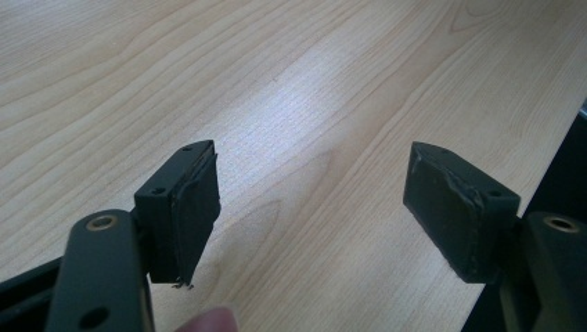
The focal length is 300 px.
**Question:** i need the depth for the point at (558, 194)
**Answer:** 0.175 m

**Question:** Estimate the distance from the camera to the point at (152, 140).
**Answer:** 0.150 m

**Question:** Camera distance of the point at (494, 227)?
**Answer:** 0.072 m

**Question:** distance from camera to the point at (216, 114)?
**Answer:** 0.161 m

